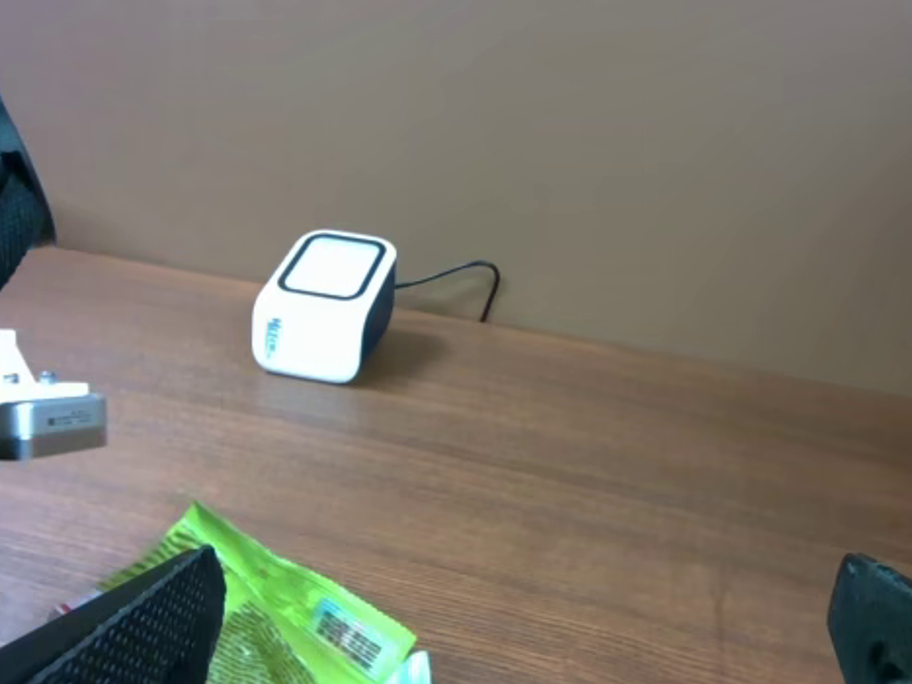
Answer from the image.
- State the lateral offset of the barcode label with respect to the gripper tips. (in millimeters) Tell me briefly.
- 79 mm left or so.
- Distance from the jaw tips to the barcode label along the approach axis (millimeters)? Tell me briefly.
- 120 mm forward.
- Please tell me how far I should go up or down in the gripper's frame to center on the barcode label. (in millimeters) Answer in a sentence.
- The barcode label is 146 mm down.
